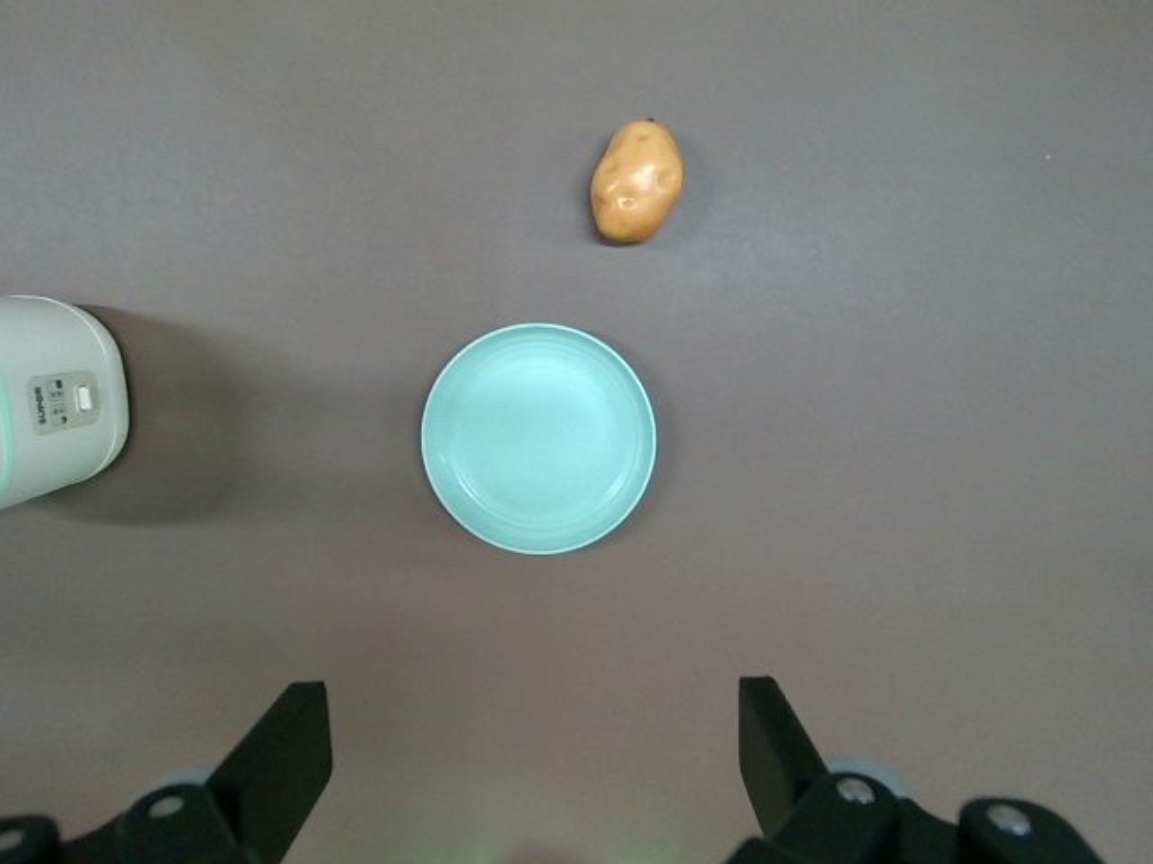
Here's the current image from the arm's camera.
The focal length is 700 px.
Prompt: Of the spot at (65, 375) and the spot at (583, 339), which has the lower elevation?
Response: spot at (583, 339)

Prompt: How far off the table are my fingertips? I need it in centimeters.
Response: 45.1

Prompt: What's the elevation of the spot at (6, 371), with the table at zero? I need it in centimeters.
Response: 13.7

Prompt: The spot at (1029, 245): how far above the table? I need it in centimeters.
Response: 0.0

